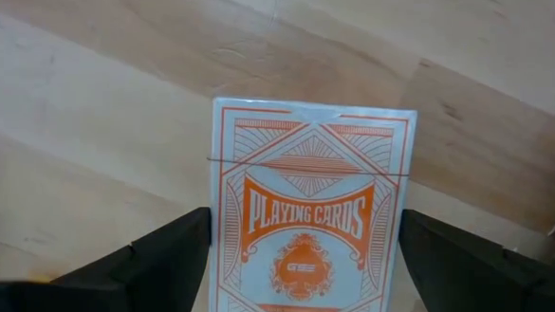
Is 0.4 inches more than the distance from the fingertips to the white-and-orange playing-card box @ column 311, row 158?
no
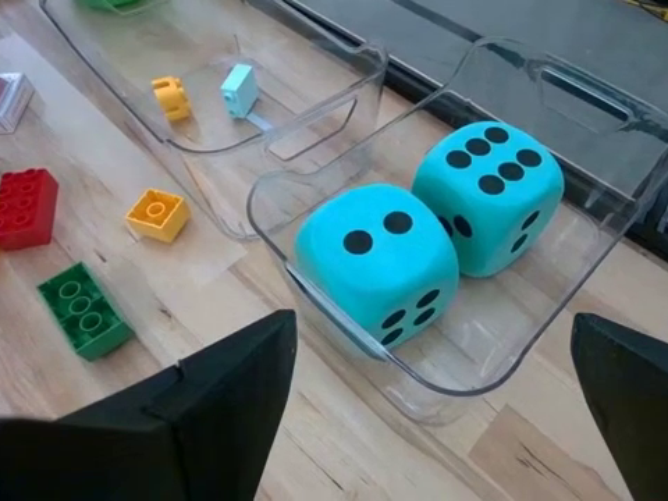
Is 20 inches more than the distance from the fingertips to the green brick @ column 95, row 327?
yes
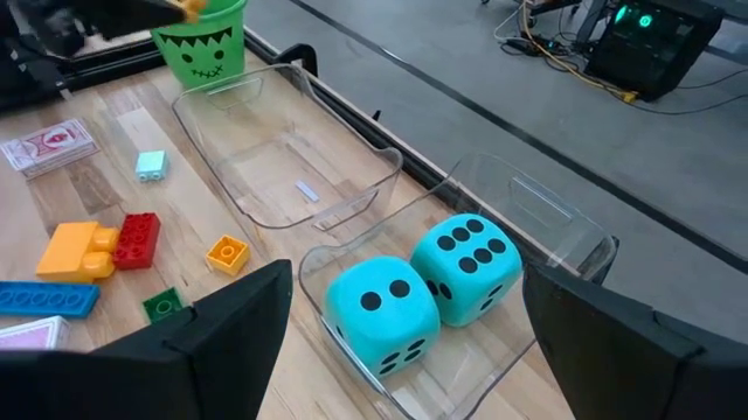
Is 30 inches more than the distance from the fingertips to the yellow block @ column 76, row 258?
yes
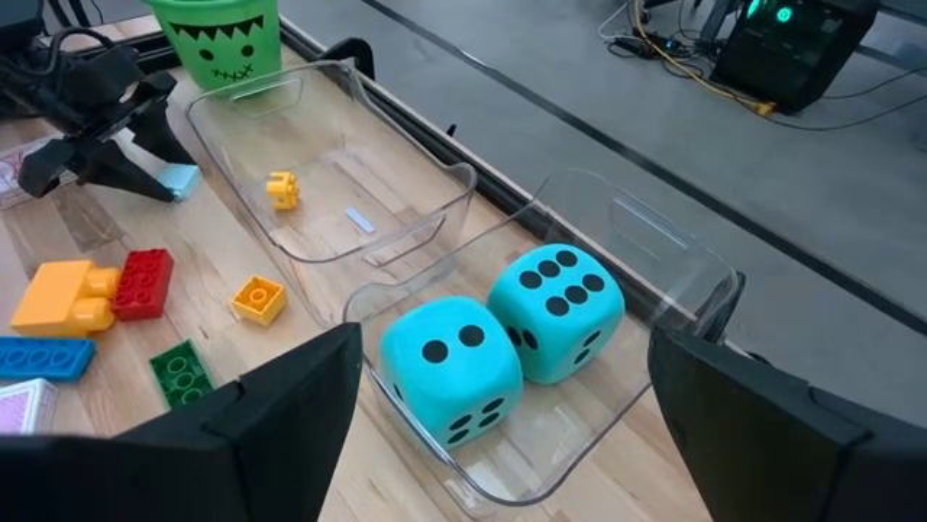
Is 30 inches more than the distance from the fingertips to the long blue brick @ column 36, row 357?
yes
